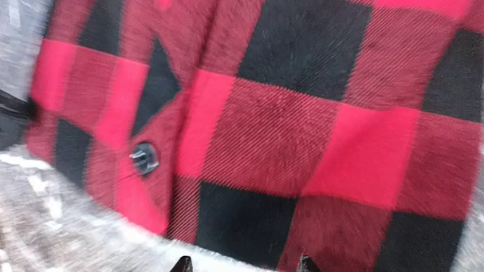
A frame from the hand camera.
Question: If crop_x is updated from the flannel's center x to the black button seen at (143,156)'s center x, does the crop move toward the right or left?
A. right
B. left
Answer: B.

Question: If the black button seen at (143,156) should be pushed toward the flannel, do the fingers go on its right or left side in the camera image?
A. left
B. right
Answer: A.

